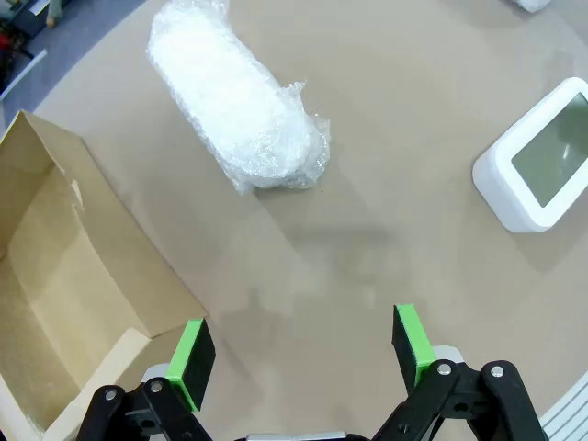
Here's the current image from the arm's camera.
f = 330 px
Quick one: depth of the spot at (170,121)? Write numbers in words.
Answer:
Twenty-eight centimetres.
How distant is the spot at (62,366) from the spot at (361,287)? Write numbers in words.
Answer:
Thirty-two centimetres.
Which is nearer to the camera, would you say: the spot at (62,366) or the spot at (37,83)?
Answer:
The spot at (62,366).
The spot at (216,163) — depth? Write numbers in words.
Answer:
Twenty-seven centimetres.
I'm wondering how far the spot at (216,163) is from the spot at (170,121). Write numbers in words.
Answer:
Seven centimetres.
